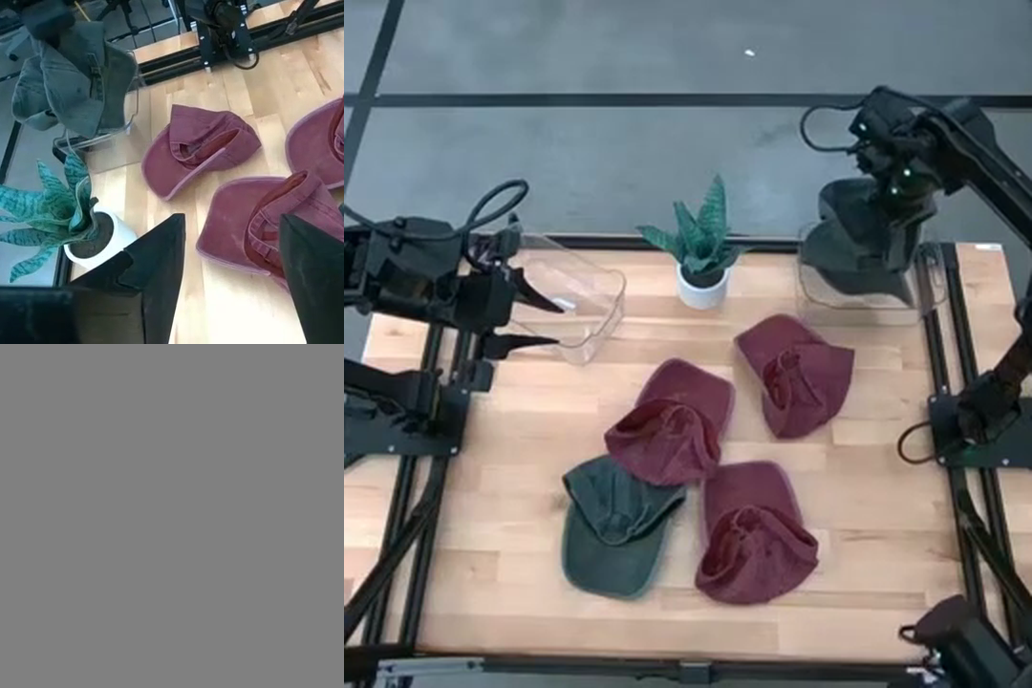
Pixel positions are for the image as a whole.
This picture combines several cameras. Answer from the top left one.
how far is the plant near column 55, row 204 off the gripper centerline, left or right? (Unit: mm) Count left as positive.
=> +219
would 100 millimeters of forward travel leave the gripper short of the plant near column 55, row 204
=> Yes.
